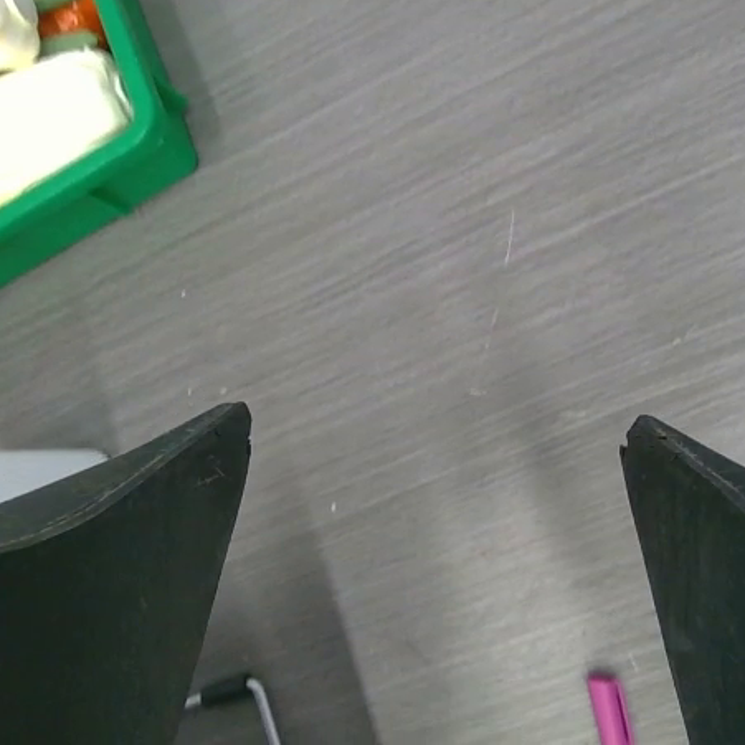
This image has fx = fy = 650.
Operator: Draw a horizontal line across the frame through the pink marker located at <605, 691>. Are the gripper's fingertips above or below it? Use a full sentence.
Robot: The gripper's fingertips appear above the pink marker located at <605, 691> in the frame.
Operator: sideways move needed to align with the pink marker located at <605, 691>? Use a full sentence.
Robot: The lateral shift required before the jaws line up with the pink marker located at <605, 691> is 3 inches to the right.
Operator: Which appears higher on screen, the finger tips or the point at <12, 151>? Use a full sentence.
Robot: The point at <12, 151> is higher in the image.
